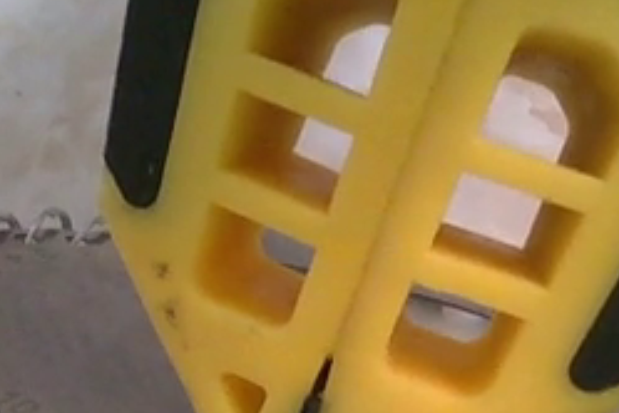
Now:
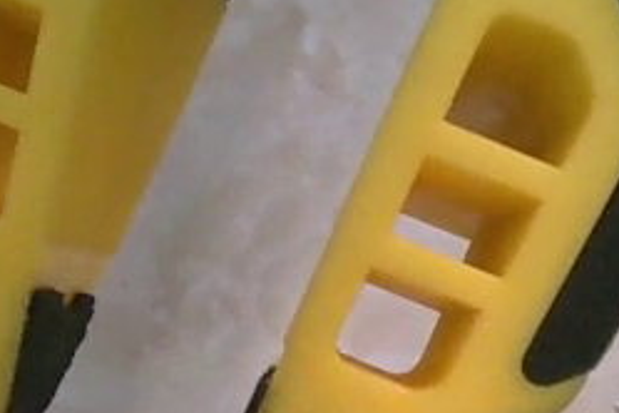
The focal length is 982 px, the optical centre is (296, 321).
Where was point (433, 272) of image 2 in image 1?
moved
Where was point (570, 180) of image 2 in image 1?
moved
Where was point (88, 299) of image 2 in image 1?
moved
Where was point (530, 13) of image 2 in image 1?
moved
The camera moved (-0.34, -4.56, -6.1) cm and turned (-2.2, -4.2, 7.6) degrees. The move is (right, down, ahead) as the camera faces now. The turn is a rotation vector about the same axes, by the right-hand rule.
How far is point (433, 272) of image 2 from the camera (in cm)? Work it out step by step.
Same point in image 1: it moved, so can't triangulate
Depth ~ 8.5 cm
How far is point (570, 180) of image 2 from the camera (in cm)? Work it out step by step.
Same point in image 1: it moved, so can't triangulate
Depth ~ 8.1 cm
